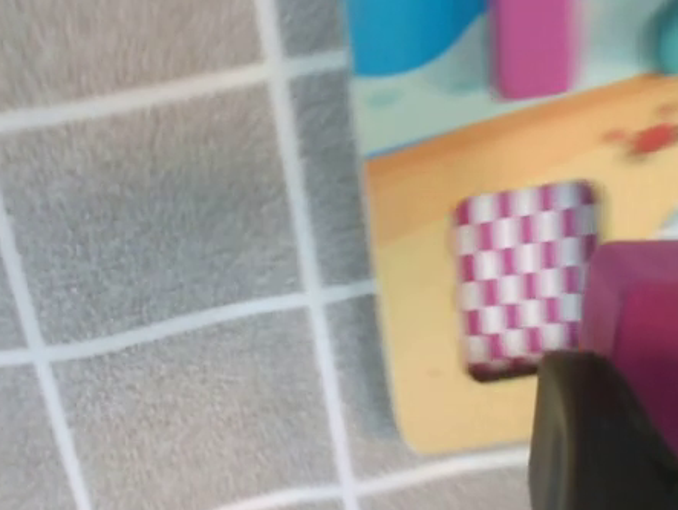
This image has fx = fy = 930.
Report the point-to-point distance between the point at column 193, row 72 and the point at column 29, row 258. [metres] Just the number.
0.042
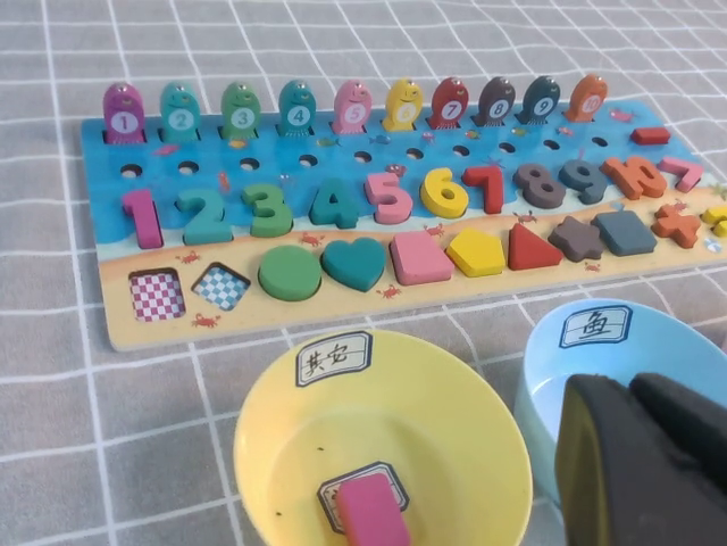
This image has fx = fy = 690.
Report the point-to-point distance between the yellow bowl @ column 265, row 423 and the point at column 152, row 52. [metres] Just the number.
0.326
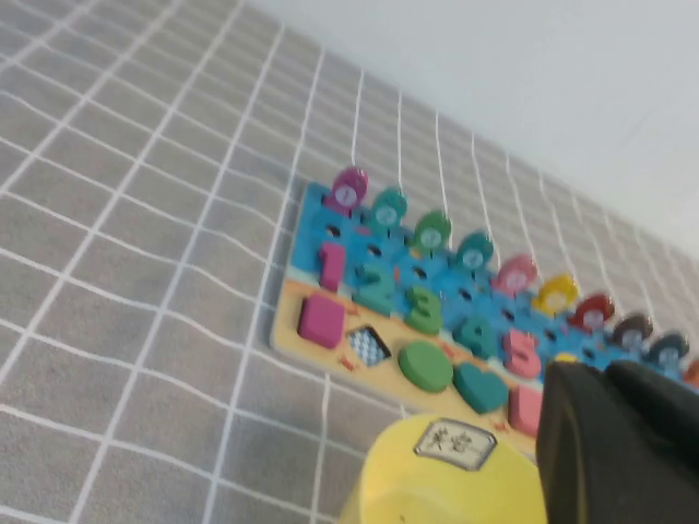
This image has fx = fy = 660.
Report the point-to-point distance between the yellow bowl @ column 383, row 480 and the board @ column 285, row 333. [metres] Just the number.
0.093
